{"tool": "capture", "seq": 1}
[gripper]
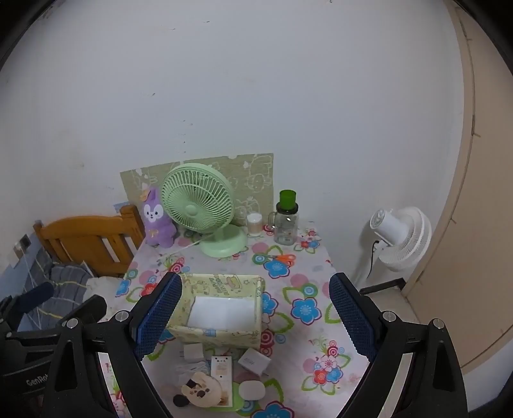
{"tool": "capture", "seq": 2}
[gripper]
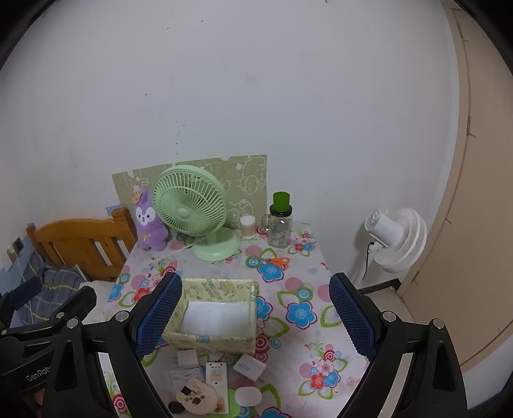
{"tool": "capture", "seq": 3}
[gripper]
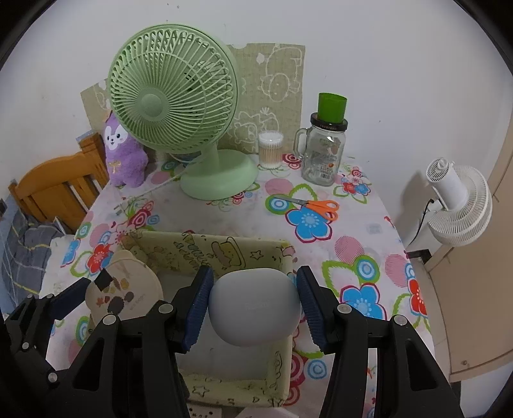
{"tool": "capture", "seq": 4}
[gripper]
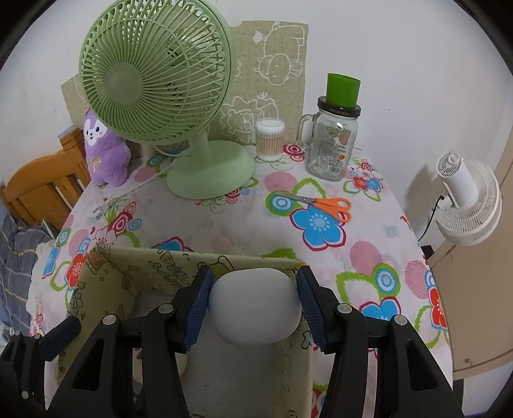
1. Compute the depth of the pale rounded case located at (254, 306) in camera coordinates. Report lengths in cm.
10.5 centimetres
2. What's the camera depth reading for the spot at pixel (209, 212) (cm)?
29.8 centimetres
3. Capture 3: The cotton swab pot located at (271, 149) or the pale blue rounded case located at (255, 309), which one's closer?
the pale blue rounded case
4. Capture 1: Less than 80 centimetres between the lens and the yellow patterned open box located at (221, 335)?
yep
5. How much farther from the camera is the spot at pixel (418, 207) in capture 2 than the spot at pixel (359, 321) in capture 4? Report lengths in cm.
76.3 centimetres
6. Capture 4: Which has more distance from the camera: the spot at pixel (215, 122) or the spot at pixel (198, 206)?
the spot at pixel (215, 122)
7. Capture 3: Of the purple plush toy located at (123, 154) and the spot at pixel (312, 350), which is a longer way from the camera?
the purple plush toy located at (123, 154)
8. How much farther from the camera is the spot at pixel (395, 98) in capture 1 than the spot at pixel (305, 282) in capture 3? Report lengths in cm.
41.5 centimetres
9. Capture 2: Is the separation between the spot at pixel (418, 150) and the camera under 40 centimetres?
nope
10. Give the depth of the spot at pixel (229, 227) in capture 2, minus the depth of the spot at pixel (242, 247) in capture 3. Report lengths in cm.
58.4 centimetres
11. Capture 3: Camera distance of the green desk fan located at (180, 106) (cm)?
20.4 centimetres
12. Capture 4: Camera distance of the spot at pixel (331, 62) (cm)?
28.2 centimetres
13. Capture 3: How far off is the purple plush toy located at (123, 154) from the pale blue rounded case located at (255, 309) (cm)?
45.6 centimetres
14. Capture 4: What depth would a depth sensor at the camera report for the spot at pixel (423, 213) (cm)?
64.9 centimetres
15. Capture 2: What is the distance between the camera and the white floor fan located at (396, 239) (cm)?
64.3 centimetres
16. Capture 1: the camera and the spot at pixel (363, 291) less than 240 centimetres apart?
yep
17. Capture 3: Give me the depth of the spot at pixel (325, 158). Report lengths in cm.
34.4 centimetres
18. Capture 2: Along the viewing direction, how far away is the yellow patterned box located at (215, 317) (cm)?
44.7 centimetres
